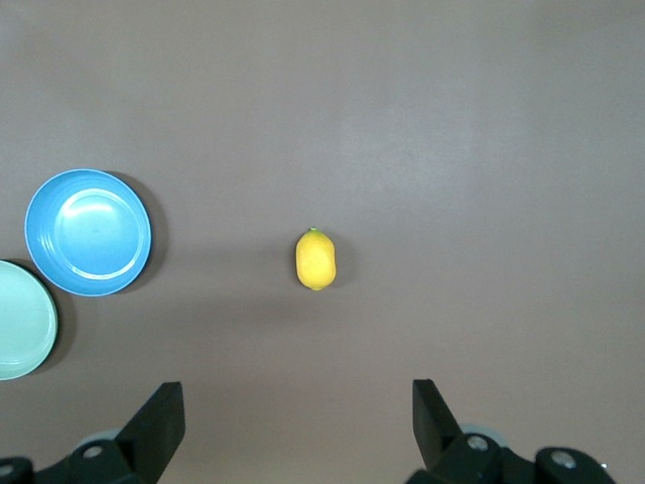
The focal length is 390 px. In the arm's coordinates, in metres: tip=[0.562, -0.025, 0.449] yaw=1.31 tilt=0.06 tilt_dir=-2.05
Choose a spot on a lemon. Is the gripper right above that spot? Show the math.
Lemon: pixel (315, 259)
Going straight down, the gripper lands at: (329, 257)
Error right in the image ~ -0.019 m
Error up in the image ~ -0.002 m
Image right, in the arm's axes = (cos(yaw), sin(yaw)) = (cos(1.31), sin(1.31)) = (0.258, 0.966)
Image up, in the arm's axes = (-sin(yaw), cos(yaw)) = (-0.966, 0.258)
Move = error right * image right + error up * image up = -0.019 * (0.258, 0.966) + (-0.002) * (-0.966, 0.258) = (-0.003, -0.019) m
New position = tip + move = (0.562, -0.025) + (-0.003, -0.019) = (0.559, -0.044) m
Distance to move = sqrt((-0.003)**2 + (-0.019)**2) = 0.019 m
Lined up (within 0.02 m)? 0.019 < 0.02, so yes
